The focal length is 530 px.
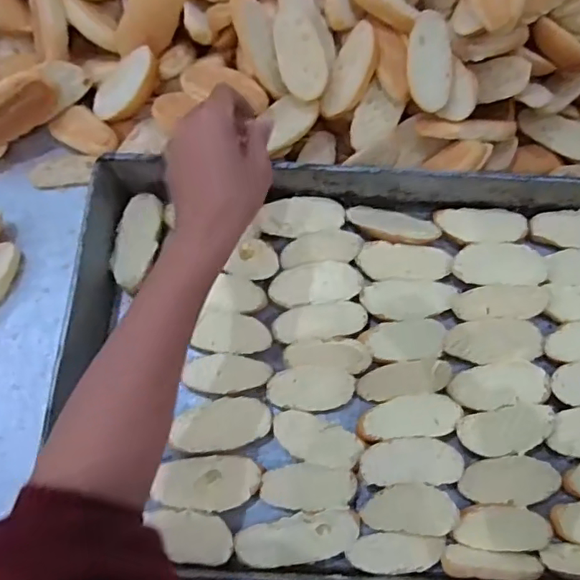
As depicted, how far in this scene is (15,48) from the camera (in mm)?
637

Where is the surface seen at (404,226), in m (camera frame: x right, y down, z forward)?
(0.116, -0.061, 0.526)

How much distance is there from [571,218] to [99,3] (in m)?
0.52

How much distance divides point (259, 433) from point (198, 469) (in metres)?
0.06

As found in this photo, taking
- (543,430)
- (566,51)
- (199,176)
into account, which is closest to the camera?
(199,176)

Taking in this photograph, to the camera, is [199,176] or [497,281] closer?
[199,176]

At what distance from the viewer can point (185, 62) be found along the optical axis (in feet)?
1.85

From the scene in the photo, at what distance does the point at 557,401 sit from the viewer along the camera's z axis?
17.86 inches

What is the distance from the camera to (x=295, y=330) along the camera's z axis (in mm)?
498

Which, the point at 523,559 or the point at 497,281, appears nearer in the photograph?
the point at 523,559

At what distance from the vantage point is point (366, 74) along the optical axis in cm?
52.0

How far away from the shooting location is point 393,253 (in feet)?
1.71

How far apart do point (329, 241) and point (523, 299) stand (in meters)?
0.20

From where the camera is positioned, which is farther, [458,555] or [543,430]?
[543,430]

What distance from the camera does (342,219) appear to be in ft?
1.76

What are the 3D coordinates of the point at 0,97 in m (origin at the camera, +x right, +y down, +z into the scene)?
(-0.273, -0.180, 0.575)

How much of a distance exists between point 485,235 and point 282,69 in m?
0.25

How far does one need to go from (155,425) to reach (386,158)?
31.8 centimetres

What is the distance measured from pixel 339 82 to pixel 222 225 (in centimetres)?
22.6

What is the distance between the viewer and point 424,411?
46.4 centimetres

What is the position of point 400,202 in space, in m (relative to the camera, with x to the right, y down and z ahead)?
(0.114, -0.087, 0.537)

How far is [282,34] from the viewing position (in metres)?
0.53

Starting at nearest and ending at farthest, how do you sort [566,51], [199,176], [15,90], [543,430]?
[199,176]
[543,430]
[566,51]
[15,90]
